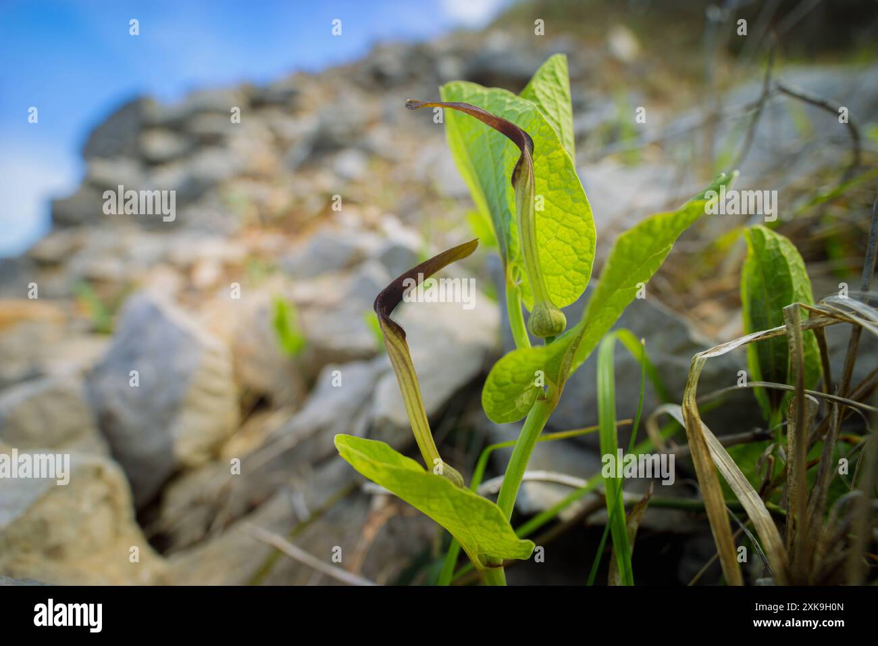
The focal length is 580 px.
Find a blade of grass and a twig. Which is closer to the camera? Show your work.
Blade of grass: pixel (633, 432), depth ≈ 12.9 cm
Twig: pixel (304, 556), depth ≈ 17.3 cm
Depths: 12.9 < 17.3
Closer to the camera: blade of grass
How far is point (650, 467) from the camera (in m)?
0.16
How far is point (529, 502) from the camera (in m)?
0.16
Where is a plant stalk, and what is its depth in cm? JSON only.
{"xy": [519, 474], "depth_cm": 10.6}
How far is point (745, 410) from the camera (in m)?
0.17
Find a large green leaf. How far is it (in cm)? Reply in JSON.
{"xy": [596, 315], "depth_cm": 9.8}
